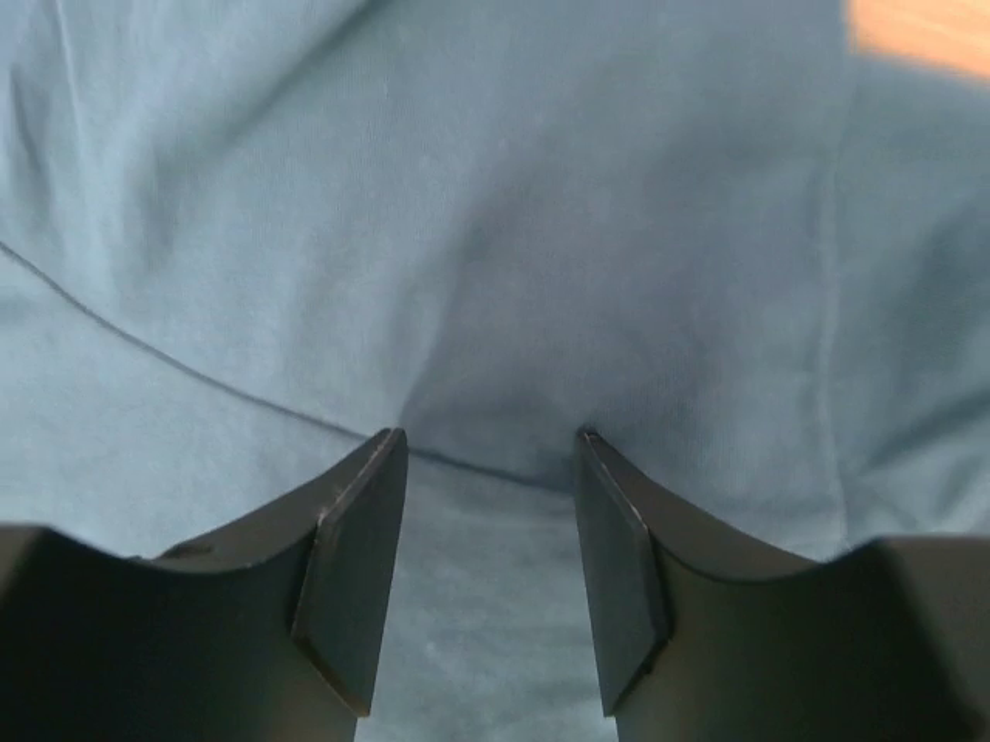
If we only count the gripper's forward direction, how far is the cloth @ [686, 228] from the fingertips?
about 3.2 centimeters
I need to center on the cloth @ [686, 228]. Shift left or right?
right
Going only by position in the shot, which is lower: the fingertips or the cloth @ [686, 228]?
the fingertips
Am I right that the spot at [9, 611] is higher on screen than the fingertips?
no
